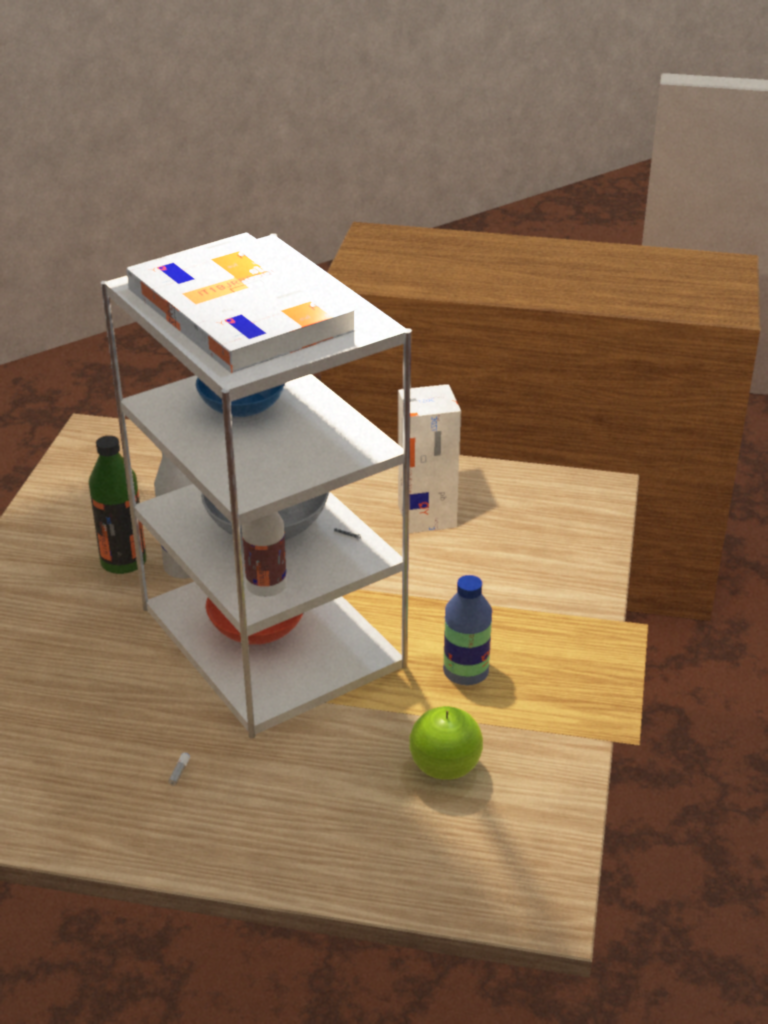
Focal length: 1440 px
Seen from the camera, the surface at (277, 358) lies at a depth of 4.8 ft.
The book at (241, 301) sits 5.0 ft from the camera.
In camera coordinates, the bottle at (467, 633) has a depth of 5.7 ft.
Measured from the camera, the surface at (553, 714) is 5.7 ft away.
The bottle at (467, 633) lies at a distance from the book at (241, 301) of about 1.6 ft.
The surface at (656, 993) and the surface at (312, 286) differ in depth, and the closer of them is the surface at (312, 286).
